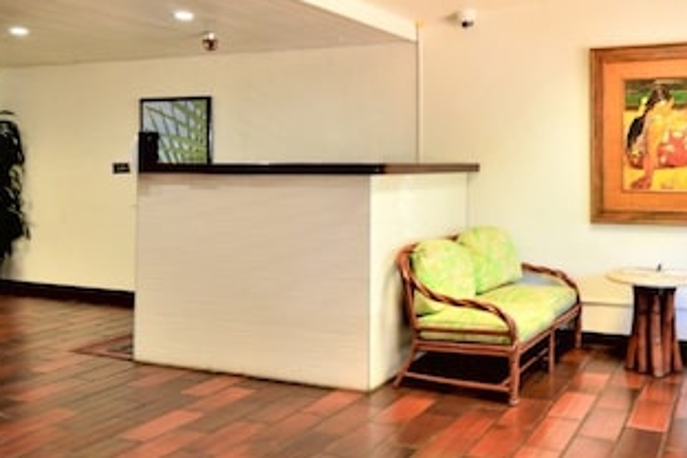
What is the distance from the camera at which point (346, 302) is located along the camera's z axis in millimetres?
4114

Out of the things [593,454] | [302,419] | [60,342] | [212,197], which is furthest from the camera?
[60,342]

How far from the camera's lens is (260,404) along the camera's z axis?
4.02m

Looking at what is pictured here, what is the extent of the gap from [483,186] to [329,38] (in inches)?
72.2

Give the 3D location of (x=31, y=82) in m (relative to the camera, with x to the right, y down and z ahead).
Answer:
(-3.30, -1.64, 7.90)

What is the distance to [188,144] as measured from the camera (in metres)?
6.90

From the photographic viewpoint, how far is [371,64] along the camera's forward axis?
578 cm

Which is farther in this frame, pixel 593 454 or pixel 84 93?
pixel 84 93

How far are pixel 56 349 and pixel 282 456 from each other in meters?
2.89

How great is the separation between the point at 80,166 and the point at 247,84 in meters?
2.24

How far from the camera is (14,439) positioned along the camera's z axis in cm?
375

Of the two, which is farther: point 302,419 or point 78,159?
point 78,159

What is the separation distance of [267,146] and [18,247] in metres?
3.41

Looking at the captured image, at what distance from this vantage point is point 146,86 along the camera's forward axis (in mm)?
7087

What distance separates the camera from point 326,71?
6.02 metres

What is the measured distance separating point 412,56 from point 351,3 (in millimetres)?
971

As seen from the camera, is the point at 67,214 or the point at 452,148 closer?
the point at 452,148

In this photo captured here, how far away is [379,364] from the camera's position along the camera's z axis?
415 cm

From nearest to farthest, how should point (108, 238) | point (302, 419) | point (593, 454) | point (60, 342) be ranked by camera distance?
point (593, 454), point (302, 419), point (60, 342), point (108, 238)

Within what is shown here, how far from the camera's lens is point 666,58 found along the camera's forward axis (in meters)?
4.25

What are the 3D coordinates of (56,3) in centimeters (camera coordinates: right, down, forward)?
(-189, -155, 482)

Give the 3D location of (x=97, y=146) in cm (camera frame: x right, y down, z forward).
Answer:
(-247, -90, 747)

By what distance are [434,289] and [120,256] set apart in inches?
168
